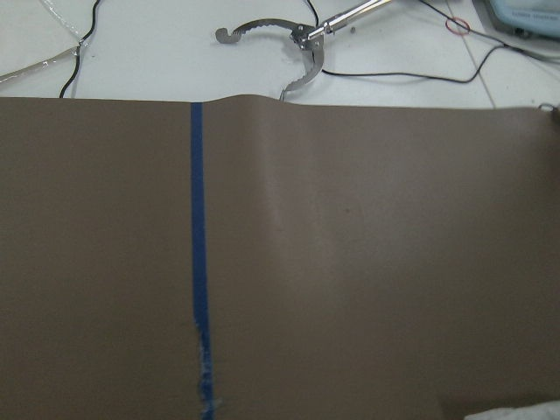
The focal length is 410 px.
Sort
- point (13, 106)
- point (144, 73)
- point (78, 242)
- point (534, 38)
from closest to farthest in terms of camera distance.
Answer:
point (78, 242), point (13, 106), point (144, 73), point (534, 38)

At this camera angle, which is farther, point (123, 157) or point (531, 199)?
point (531, 199)

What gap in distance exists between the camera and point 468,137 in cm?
39.3

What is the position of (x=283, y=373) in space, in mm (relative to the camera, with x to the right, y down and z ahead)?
(2, 106, 269)

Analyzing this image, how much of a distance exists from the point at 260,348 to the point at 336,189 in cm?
14.5

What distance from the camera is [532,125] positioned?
412mm

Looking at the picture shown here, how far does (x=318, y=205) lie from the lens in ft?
1.099

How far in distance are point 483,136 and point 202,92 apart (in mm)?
327

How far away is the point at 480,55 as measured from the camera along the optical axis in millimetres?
624

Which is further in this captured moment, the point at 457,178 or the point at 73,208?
the point at 457,178

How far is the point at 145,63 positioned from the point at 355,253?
1.256 ft

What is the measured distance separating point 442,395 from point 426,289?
75 millimetres

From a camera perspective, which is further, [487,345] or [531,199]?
[531,199]

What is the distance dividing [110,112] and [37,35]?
0.919 ft

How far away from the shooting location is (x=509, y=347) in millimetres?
297

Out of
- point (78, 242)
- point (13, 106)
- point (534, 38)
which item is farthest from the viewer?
point (534, 38)

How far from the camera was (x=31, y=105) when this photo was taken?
13.56 inches

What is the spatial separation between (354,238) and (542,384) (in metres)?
0.166

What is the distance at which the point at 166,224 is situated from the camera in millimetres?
309

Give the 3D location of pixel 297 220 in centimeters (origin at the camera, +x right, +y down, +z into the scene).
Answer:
(1.3, 0.6, 32.6)

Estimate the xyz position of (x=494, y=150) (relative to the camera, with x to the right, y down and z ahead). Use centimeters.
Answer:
(20.5, -5.9, 39.0)

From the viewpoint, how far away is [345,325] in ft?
0.952

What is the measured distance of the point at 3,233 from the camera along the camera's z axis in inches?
11.40
